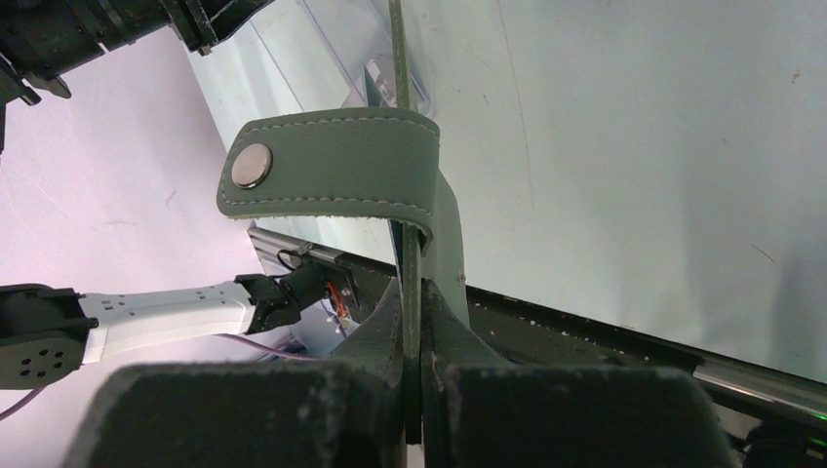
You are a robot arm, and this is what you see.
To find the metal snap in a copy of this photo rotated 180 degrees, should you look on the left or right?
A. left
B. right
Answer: B. right
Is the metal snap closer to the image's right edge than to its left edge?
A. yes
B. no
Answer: B. no
